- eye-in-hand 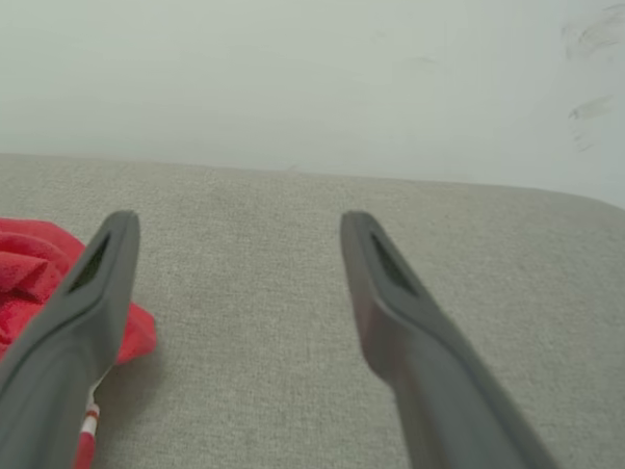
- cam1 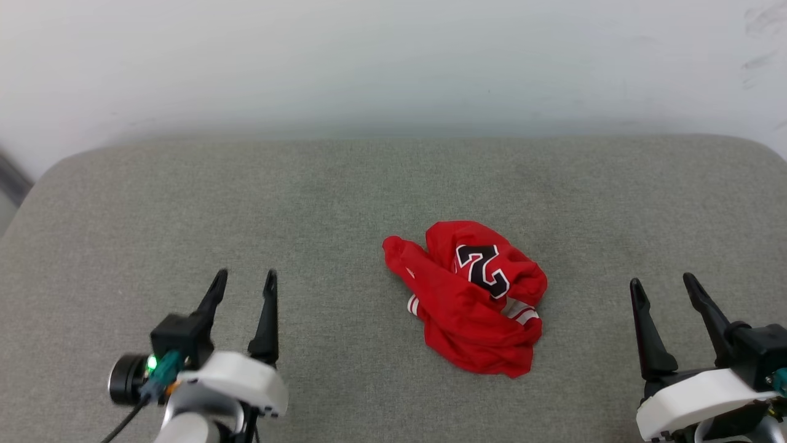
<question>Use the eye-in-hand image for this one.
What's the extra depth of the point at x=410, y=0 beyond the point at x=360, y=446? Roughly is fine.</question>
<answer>31 cm</answer>
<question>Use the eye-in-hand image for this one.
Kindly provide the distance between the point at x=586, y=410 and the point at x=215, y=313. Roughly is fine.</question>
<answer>22 cm</answer>
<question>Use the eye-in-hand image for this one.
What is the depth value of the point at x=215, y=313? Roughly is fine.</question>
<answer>32 cm</answer>
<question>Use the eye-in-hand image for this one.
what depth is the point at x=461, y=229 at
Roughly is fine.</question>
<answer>44 cm</answer>
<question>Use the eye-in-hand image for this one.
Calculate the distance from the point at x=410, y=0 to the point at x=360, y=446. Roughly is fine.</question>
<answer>49 cm</answer>
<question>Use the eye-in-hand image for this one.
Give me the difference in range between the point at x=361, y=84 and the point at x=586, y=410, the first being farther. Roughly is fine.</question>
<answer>32 cm</answer>
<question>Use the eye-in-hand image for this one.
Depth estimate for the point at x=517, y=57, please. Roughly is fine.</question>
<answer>62 cm</answer>
